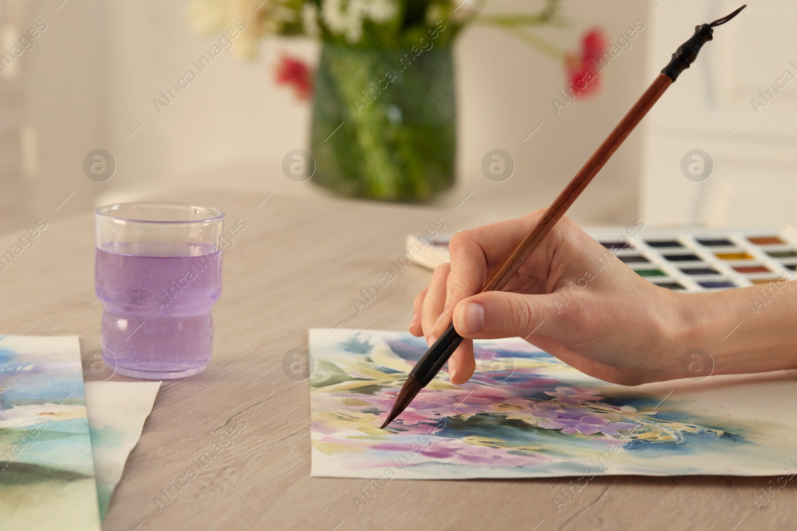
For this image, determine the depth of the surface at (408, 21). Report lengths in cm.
135.1
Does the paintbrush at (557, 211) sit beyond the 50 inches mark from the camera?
No
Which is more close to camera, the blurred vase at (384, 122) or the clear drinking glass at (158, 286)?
clear drinking glass
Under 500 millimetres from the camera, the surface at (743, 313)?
No
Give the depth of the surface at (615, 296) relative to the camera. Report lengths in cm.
58.3
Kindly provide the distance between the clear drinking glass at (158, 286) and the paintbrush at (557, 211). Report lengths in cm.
19.8
